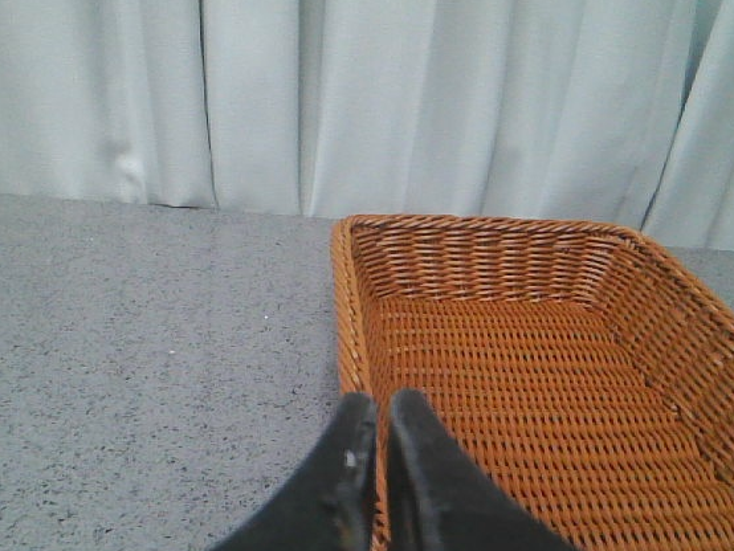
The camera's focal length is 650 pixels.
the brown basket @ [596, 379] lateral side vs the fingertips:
Right.
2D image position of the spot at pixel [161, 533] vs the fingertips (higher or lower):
Lower.
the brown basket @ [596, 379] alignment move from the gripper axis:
Right: 142 millimeters; down: 132 millimeters.
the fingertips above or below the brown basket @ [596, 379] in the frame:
Below.
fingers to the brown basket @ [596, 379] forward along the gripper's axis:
271 millimeters.
